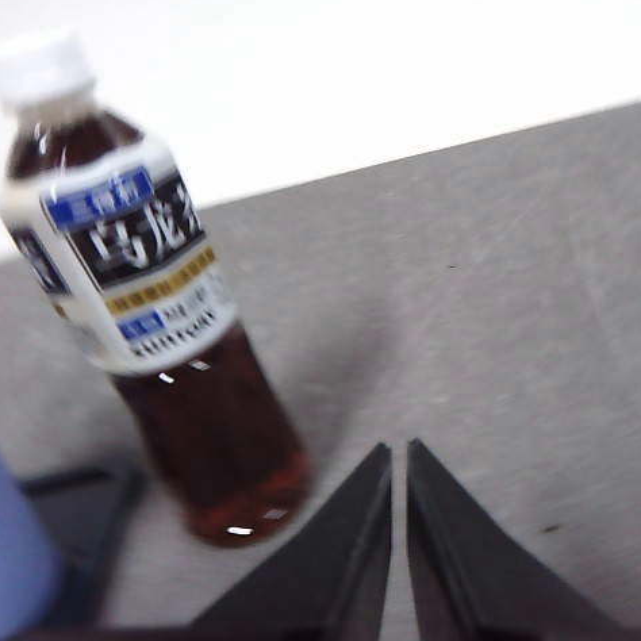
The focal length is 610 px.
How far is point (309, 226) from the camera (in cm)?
59.3
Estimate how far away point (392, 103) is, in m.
0.665
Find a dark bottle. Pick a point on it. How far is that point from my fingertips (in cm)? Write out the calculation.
Where the fingertips would meet: pixel (401, 462), depth ≈ 12.3 cm
Dark bottle: pixel (98, 212), depth ≈ 19.4 cm
Forward = object depth - fingertip depth = 19.4 - 12.3 = 7.1 cm
Right of the fingertips ≈ -9.6 cm
Down from the fingertips ≈ -6.2 cm
Distance = √(forward² + right² + down²) = √(7.1² + (-9.6)² + (-6.2)²) = 13.5 cm
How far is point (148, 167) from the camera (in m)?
0.206
